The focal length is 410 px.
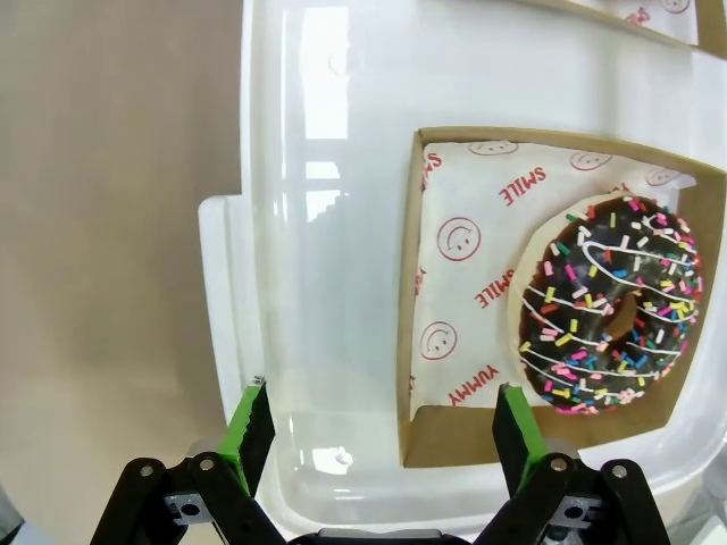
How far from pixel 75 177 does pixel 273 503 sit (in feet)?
0.598

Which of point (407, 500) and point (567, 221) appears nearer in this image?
point (567, 221)

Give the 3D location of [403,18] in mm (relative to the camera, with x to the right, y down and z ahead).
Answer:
(15, -100, 134)

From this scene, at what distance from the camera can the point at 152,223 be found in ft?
0.534

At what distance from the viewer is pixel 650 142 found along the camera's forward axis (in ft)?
0.487

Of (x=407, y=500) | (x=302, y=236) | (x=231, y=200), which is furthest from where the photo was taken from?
(x=407, y=500)

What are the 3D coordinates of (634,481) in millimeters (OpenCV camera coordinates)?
(69, 51, 81)

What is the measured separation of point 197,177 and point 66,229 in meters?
0.076

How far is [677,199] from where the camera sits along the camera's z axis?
5.89 inches

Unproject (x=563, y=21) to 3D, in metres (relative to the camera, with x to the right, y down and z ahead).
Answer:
(0.083, -0.108, 0.133)

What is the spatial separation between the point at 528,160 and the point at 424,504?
0.174m

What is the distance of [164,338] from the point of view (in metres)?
0.180

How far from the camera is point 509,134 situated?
5.30 inches

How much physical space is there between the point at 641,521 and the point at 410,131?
0.475ft

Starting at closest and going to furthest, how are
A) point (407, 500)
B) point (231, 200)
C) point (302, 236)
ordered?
point (231, 200)
point (302, 236)
point (407, 500)

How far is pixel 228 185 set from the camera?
0.522 feet

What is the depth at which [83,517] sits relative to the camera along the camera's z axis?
0.227 metres

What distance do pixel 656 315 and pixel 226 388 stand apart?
178mm

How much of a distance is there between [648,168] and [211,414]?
0.784 feet

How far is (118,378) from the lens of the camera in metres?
0.187

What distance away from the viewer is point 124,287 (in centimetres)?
17.2

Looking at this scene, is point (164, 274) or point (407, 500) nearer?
point (164, 274)

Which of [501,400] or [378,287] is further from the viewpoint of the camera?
[378,287]
